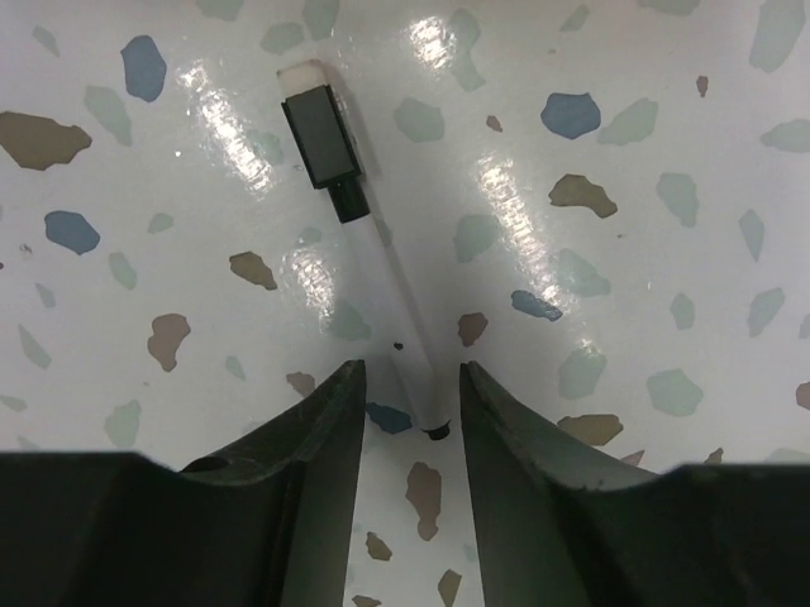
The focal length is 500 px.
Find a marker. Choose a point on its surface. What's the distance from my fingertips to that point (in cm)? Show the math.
Where the fingertips would meet: pixel (410, 371), depth ≈ 14.9 cm
Marker: pixel (310, 106), depth ≈ 12.2 cm
Ahead = object depth - fingertip depth = 12.2 - 14.9 = -2.7 cm
Right of the fingertips ≈ -2.4 cm
Down from the fingertips ≈ -6.8 cm
Straight-line distance = sqrt(ahead^2 + right^2 + down^2) = sqrt((-2.7)^2 + (-2.4)^2 + (-6.8)^2) = 7.7 cm
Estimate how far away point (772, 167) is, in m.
0.136
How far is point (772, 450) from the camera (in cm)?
16.2
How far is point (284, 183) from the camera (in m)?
0.139
